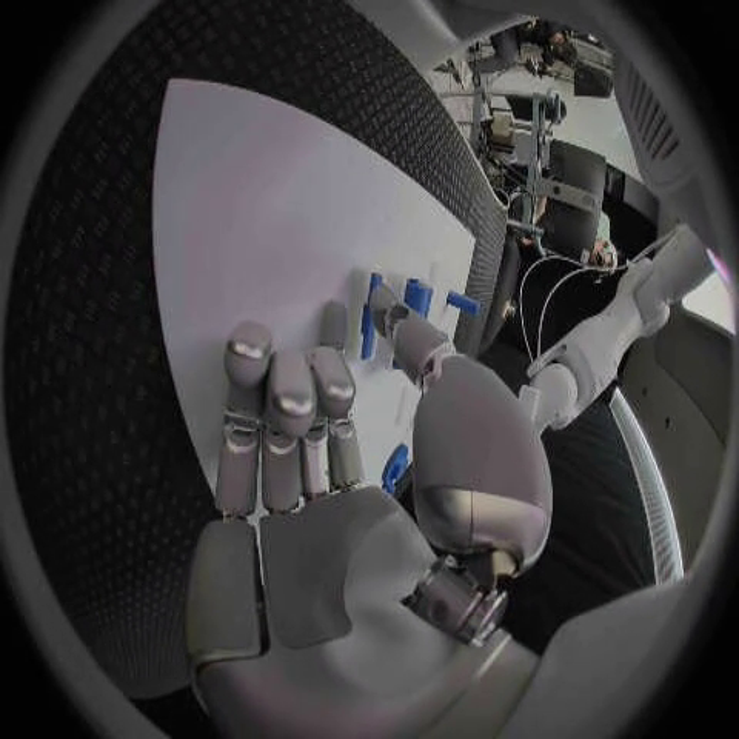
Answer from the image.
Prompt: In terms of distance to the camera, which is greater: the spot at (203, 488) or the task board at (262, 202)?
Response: the spot at (203, 488)

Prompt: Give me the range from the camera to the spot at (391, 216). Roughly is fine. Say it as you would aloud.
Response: fourteen centimetres

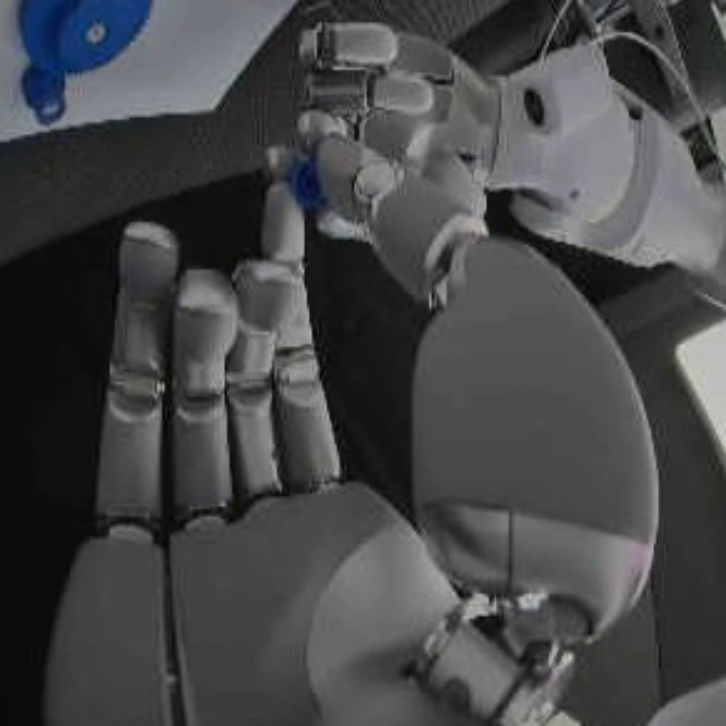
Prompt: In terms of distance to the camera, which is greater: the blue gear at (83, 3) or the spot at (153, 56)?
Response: the spot at (153, 56)

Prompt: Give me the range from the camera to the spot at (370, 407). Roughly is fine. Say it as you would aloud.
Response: one hundred three centimetres

